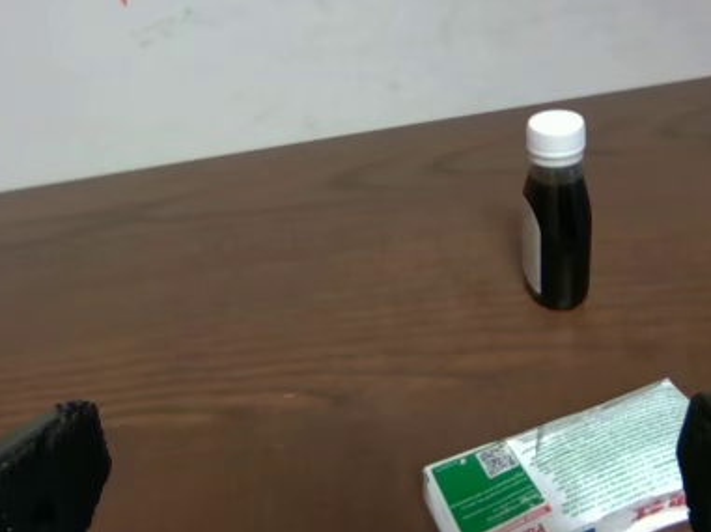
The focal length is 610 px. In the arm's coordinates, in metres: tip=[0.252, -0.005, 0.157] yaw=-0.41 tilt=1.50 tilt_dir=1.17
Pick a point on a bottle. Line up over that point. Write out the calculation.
Bottle: at (557, 221)
Where the gripper would land: below the image
Gap right in the image ≈ 0.084 m
Gap up in the image ≈ 0.218 m
Image right, in the arm's axes = (cos(yaw), sin(yaw)) = (cos(-0.41), sin(-0.41)) = (0.917, -0.399)
Image up, in the arm's axes = (-sin(yaw), cos(yaw)) = (0.399, 0.917)
Move = gap right × image right + gap up × image up = 0.084 × (0.917, -0.399) + 0.218 × (0.399, 0.917) = (0.164, 0.166) m
Target = tip + move = (0.252, -0.005) + (0.164, 0.166) = (0.416, 0.161) m
Distance to move = √(0.164² + 0.166²) = 0.233 m
Lined up to begin with (within 0.02 m)? 0.233 ≥ 0.02, so no
